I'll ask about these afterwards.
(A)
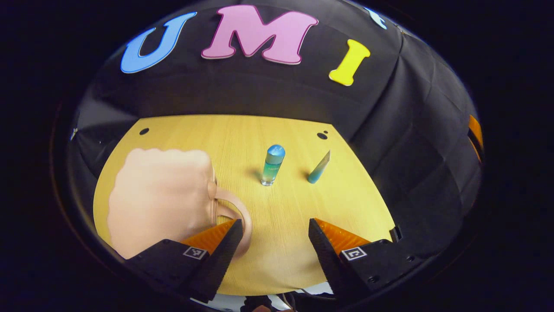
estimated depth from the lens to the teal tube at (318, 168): 36.9 centimetres.
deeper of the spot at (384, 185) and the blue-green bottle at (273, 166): The spot at (384, 185).
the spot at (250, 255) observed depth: 23.0 centimetres.
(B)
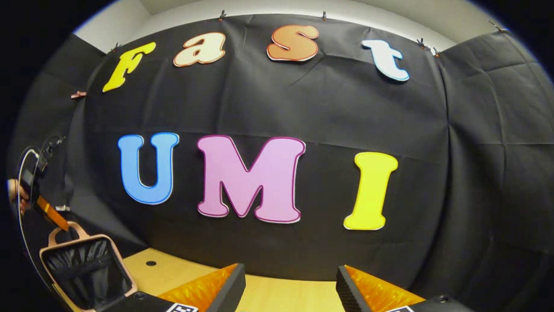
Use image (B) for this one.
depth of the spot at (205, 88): 64.5 centimetres.
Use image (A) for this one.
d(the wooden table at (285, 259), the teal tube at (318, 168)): 28.4 centimetres.
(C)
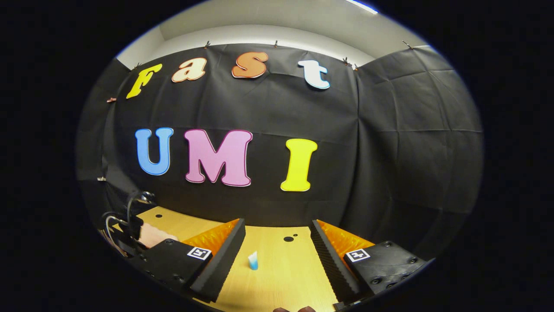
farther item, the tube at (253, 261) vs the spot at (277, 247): The spot at (277, 247).
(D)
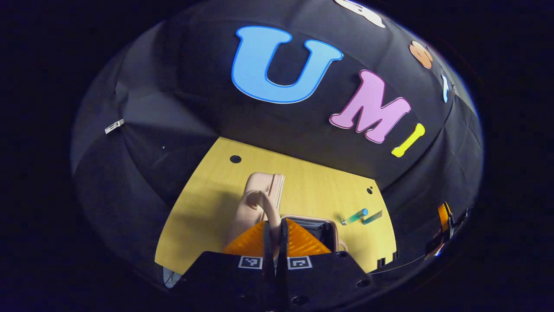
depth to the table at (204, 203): 42.7 centimetres.
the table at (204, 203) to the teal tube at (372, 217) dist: 74.9 centimetres.
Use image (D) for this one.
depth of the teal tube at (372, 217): 50.0 centimetres.
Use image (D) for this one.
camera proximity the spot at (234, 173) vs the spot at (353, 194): The spot at (234, 173).
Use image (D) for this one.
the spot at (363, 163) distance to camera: 68.4 centimetres.
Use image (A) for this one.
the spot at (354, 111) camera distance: 63.3 centimetres.
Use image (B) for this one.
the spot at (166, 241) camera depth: 67.3 centimetres.
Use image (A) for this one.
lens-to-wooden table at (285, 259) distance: 23.2 centimetres.
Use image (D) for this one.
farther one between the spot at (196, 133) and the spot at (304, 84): The spot at (196, 133).
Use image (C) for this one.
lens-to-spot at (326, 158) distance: 71.5 centimetres.
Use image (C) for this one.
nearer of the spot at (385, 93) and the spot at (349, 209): The spot at (385, 93).
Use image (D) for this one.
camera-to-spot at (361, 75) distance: 32.9 centimetres.
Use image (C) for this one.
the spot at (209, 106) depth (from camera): 59.8 centimetres.
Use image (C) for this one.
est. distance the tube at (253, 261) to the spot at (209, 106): 80.3 centimetres.
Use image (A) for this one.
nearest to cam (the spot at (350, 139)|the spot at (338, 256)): The spot at (338, 256).
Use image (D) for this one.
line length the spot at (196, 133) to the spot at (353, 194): 93.2 centimetres.
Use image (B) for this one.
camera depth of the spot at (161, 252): 72.2 centimetres.
